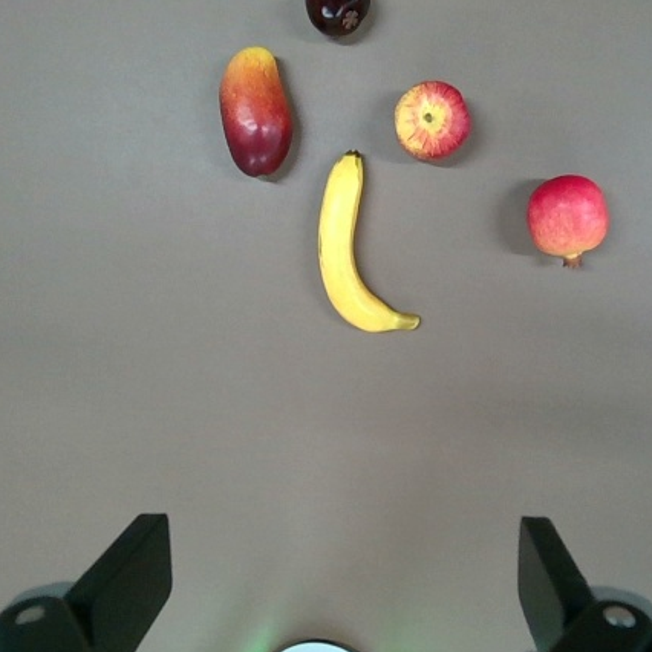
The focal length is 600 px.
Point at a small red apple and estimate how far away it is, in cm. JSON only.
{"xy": [432, 118], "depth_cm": 54.4}
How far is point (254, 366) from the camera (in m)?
0.662
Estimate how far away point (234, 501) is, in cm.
69.2
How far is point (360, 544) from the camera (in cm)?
69.2
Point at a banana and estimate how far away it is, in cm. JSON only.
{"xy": [357, 305], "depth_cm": 60.9}
